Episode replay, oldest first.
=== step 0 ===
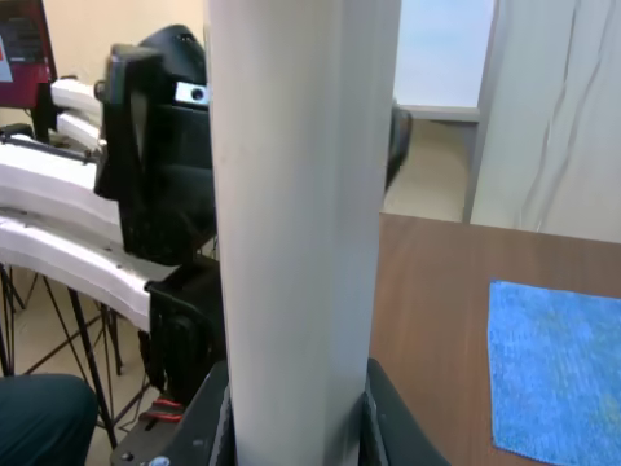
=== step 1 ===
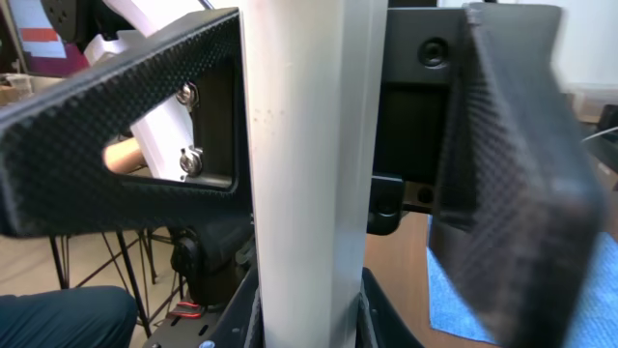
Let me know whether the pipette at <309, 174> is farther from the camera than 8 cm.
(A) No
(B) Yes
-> A
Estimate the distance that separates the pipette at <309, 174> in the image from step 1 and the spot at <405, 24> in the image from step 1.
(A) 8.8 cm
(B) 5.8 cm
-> B
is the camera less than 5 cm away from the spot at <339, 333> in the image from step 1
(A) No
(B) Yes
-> A
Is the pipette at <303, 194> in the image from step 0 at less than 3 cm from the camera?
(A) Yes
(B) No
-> B
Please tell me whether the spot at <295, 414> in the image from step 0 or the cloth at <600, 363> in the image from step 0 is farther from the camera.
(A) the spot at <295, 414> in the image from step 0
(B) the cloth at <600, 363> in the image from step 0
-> B
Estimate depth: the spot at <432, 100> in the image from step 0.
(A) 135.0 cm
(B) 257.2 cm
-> A
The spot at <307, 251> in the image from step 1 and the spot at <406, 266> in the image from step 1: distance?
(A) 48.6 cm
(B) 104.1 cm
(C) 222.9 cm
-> A
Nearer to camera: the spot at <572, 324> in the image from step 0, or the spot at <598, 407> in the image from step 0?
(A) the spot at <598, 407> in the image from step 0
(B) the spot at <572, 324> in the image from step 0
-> A
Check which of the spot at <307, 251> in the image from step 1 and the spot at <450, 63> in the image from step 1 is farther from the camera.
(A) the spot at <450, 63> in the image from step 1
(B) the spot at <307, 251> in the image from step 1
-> A
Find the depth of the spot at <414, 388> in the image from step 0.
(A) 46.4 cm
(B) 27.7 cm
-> A
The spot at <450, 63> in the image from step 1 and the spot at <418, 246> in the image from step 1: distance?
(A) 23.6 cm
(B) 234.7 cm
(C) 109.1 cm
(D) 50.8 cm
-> D
